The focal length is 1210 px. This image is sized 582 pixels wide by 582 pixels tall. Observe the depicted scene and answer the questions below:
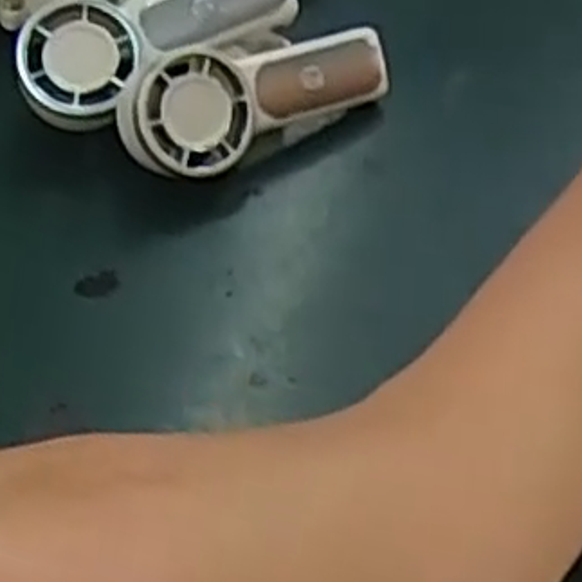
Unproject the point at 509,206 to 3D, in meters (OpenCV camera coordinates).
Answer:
(0.072, -0.028, 0.413)

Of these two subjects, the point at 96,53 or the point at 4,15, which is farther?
the point at 4,15

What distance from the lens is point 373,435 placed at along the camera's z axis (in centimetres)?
20.8

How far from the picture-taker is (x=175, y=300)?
0.350 metres

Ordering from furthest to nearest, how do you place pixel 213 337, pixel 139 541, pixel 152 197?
1. pixel 152 197
2. pixel 213 337
3. pixel 139 541

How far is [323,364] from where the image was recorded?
0.344m

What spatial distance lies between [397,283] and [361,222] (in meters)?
0.024

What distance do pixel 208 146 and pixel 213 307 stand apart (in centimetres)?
5.1

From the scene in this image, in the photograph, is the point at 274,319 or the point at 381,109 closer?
the point at 274,319

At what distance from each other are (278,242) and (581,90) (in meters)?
0.141

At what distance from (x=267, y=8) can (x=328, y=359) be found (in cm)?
12.3

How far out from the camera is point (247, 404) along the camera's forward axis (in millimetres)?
330

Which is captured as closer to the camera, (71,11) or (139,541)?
(139,541)

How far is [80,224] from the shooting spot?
1.222 feet

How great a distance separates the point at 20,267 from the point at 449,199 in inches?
5.64

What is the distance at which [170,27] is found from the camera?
1.254 feet

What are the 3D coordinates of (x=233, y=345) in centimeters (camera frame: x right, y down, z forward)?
(-1.6, 1.5, 34.1)

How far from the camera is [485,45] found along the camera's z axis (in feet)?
1.461

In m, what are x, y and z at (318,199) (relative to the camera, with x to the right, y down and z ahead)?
(0.008, -0.029, 0.384)

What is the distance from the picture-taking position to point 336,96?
396 millimetres

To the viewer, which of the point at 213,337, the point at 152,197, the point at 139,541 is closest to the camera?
the point at 139,541

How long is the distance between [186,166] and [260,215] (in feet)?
0.094

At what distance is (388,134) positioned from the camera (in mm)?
408
